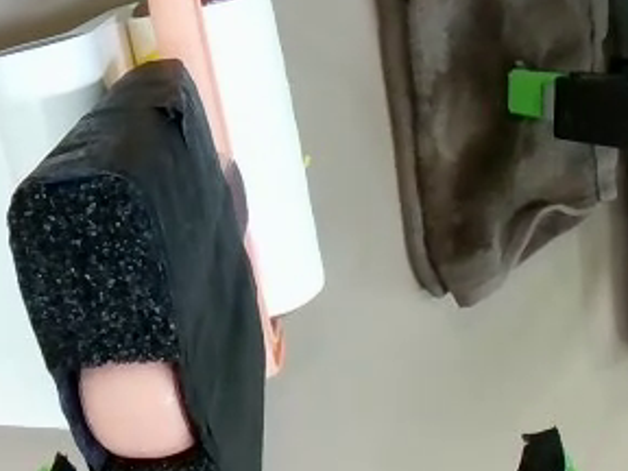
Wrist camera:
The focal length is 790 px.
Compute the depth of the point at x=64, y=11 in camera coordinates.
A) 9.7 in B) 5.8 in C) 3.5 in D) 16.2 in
A)

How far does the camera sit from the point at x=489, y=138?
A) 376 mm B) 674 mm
A)

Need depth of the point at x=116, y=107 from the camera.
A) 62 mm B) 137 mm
B)

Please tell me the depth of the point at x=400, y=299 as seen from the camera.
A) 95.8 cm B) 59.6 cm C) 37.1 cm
C)

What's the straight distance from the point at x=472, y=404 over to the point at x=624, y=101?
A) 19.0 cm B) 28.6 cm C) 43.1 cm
A)

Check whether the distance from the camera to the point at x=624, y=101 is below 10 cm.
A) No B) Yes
A)

